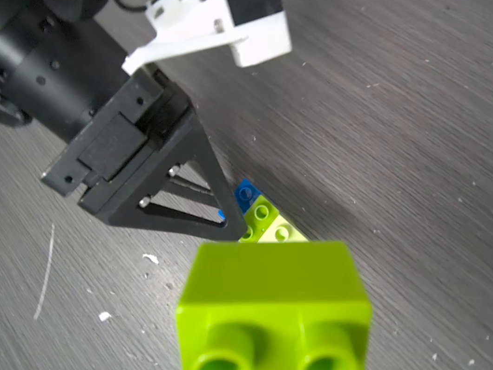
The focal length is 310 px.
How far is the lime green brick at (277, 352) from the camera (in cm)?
5.9
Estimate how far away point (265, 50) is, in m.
0.169
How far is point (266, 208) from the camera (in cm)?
20.8
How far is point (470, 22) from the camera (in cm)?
23.2
